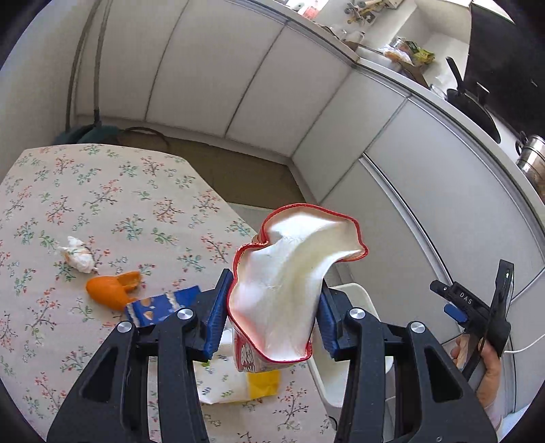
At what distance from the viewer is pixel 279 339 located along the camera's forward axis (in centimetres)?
8.6

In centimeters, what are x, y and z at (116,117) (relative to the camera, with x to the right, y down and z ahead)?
(-70.5, -47.6, 66.2)

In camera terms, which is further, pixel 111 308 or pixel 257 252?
pixel 111 308

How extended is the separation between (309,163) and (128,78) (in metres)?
0.958

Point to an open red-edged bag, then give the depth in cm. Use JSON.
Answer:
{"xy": [290, 273], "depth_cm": 10.1}

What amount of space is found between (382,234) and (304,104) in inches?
27.78

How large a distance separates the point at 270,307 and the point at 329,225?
2.33 inches

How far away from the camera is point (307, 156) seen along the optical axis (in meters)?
1.039

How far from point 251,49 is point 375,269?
96.8cm

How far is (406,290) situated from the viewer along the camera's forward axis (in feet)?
1.752

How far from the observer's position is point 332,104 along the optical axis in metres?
0.899

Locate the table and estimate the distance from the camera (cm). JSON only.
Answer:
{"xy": [102, 204], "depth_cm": 25.5}

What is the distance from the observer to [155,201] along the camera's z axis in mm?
320

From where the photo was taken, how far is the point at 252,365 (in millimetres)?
93

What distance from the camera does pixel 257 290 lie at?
0.098m

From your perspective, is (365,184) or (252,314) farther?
(365,184)

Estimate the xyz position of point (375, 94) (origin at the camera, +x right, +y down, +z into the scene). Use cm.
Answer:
(42.9, -53.6, 67.8)

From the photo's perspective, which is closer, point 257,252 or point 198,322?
point 198,322

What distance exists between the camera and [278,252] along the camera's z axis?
0.107m
